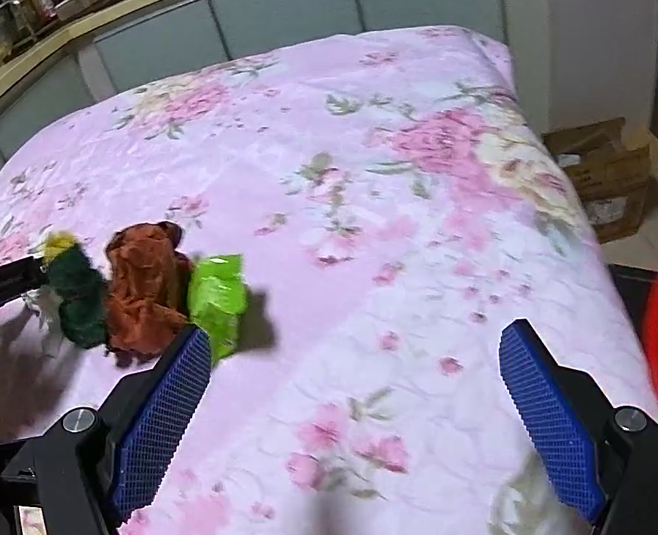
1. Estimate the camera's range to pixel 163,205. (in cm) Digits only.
34.8
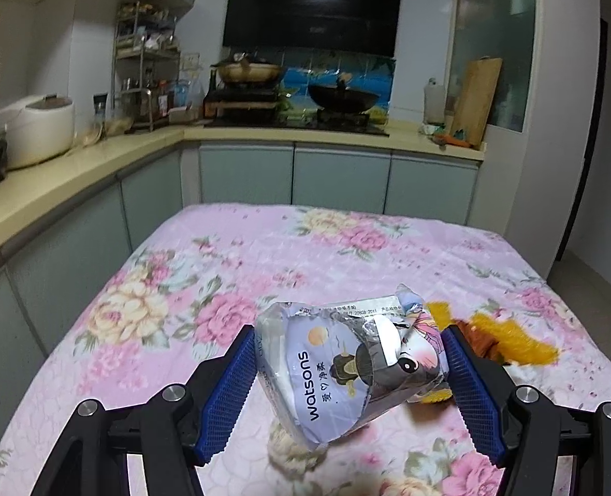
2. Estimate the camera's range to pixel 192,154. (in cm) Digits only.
113.5
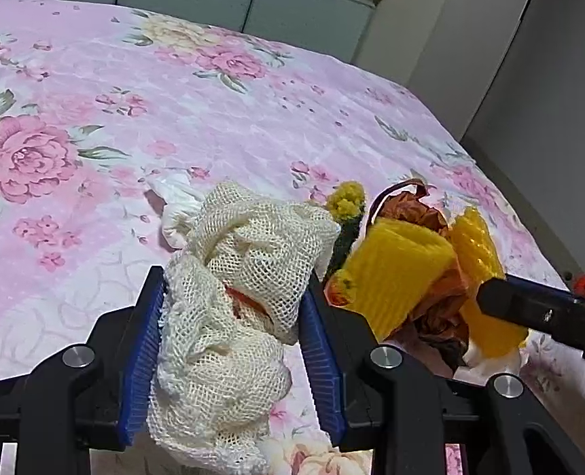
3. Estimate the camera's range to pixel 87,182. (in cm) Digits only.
22.7
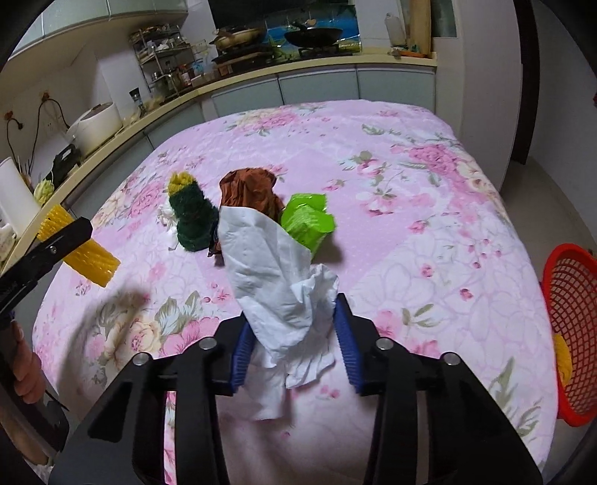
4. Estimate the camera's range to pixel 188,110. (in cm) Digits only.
89.6
